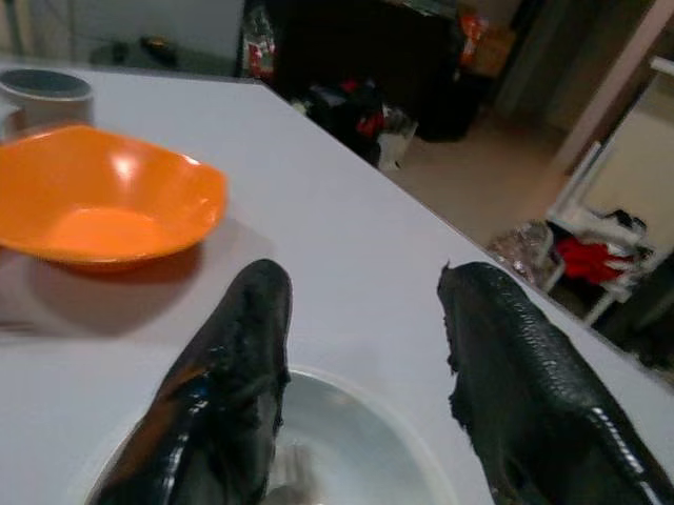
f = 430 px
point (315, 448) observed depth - 227 mm
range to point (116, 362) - 276 mm
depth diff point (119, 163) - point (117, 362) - 110 mm
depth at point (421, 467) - 215 mm
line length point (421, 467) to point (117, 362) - 198 mm
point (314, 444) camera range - 227 mm
